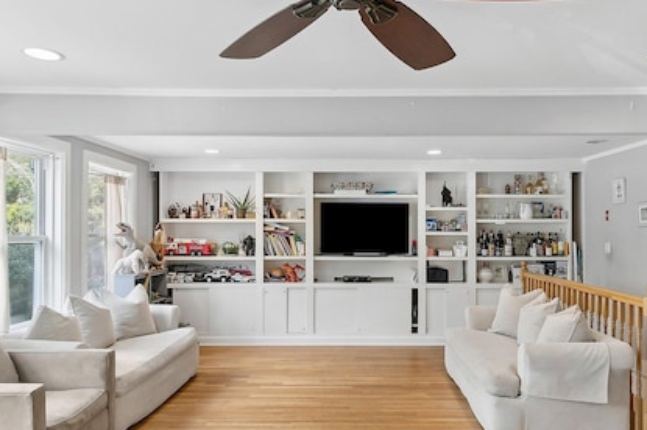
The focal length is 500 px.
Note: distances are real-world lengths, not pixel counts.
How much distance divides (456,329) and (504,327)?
1.49 feet

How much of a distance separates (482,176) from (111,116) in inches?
181

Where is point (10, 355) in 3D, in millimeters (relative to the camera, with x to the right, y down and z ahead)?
(-1865, 847, 3018)

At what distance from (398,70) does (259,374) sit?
3174mm

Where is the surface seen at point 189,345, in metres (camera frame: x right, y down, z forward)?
(-1.20, 1.18, 4.50)

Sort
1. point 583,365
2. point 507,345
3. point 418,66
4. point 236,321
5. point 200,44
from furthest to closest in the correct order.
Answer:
point 236,321 > point 507,345 > point 583,365 > point 200,44 > point 418,66

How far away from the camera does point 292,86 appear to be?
3182 millimetres

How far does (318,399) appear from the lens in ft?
13.1

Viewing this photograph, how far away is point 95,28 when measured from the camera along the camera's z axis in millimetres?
2335

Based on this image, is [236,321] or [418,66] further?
[236,321]

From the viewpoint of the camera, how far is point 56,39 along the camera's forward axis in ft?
8.13

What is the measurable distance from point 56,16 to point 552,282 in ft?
14.1

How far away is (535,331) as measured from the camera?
3.69 metres

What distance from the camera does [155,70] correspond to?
2.92 m

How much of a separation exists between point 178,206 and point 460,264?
367 cm

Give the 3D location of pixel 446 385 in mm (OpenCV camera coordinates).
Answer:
(1099, 1520, 4324)

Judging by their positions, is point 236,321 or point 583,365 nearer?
point 583,365

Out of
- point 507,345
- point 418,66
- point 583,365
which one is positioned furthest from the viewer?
point 507,345

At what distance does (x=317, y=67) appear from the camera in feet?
9.25

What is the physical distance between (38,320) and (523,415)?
3.26m

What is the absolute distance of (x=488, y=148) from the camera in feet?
17.3

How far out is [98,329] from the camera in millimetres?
3917

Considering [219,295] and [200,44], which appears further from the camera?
[219,295]
